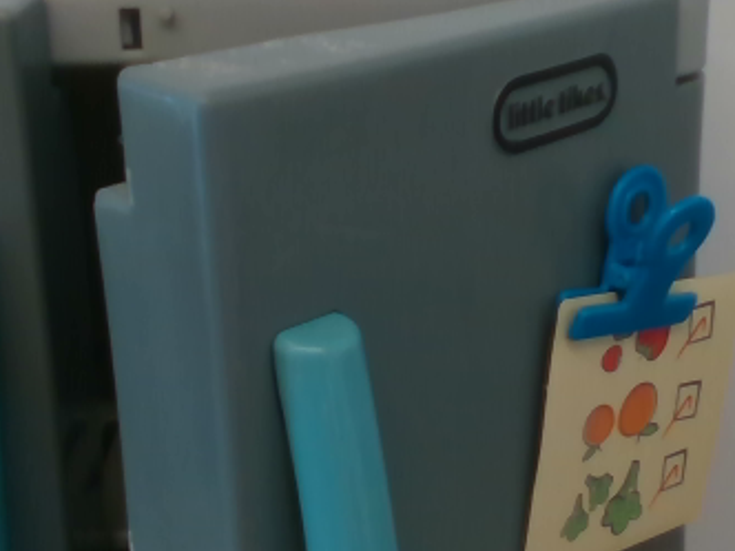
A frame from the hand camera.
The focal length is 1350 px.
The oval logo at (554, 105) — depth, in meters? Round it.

Its depth is about 0.31 m.

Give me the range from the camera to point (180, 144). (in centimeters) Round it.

That's 24 cm.

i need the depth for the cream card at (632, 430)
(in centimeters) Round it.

Maybe 36 cm.

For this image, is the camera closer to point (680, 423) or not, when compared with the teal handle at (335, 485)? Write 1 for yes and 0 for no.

0

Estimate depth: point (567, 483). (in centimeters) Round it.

Estimated at 34 cm.

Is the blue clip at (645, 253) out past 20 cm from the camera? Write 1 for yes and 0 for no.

1

